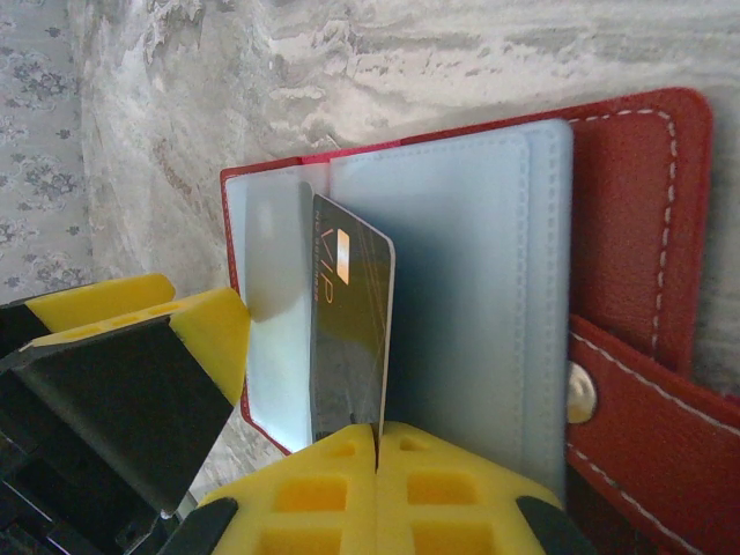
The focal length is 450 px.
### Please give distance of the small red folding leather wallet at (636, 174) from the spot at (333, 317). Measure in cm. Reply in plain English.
The distance separating the small red folding leather wallet at (636, 174) and the spot at (333, 317) is roughly 7.2 cm.

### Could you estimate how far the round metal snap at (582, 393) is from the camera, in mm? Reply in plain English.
The round metal snap at (582, 393) is at a depth of 71 mm.

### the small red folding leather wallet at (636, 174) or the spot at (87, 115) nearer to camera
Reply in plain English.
The small red folding leather wallet at (636, 174) and the spot at (87, 115) differ in depth, and the closer of them is the small red folding leather wallet at (636, 174).

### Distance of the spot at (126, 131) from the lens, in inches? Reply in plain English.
The spot at (126, 131) sits 12.9 in from the camera.

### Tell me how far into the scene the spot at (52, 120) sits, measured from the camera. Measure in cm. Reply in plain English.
In camera coordinates, the spot at (52, 120) has a depth of 52.3 cm.

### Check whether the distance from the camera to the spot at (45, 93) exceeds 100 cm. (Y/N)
N.

